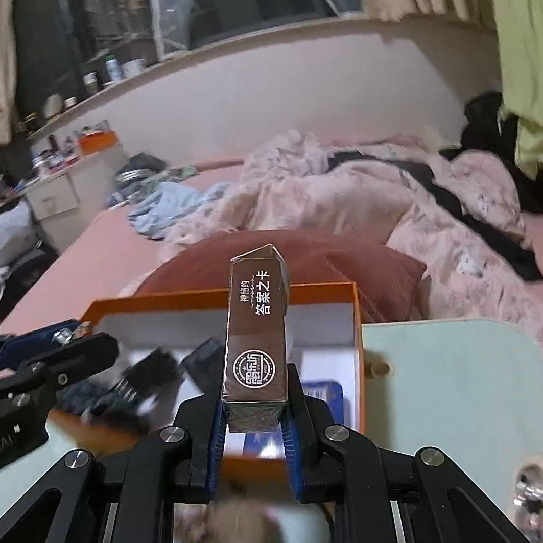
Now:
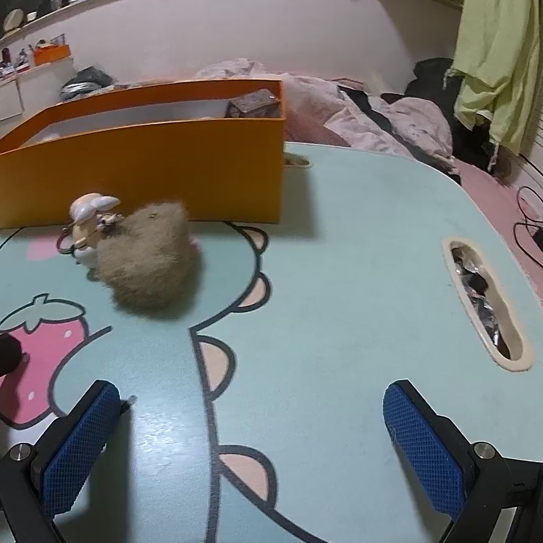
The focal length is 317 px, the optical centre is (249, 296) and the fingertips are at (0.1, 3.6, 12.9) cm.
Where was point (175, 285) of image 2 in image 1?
out of view
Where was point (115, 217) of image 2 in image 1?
[206, 525]
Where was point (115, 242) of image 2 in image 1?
out of view
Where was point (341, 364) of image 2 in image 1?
out of view
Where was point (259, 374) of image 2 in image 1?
out of view
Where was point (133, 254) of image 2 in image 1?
out of view
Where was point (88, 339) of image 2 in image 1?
out of view
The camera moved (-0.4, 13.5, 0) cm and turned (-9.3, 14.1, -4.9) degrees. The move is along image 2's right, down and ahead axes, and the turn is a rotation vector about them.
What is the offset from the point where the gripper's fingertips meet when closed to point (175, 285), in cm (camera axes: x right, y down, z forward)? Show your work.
In image 1: out of view, so can't triangulate
Estimated depth ≈ 13.6 cm
Right of the camera = (x - centre x) · depth / focal length = (175 - 249) · 13.6 / 317 = -3.2 cm
Down from the camera = (y - centre y) · depth / focal length = (285 - 296) · 13.6 / 317 = -0.5 cm
Offset = (right, down, depth) - fingertips = (-3.2, -0.5, 13.6) - (0.1, 3.6, 12.9) = (-3.3, -4.1, 0.7) cm
Between the fingers? no
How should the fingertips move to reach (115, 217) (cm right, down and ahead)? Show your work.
In image 1: (206, 525)
Lens distortion: too large to triangulate
Estimated depth ≈ 13.7 cm
Right of the camera ≈ -6.4 cm
Down from the camera ≈ -3.7 cm
Offset = (right, down, depth) - fingertips = (-6.4, -3.7, 13.7) - (0.1, 3.6, 12.9) = (-6.5, -7.3, 0.8) cm
Between the fingers? no
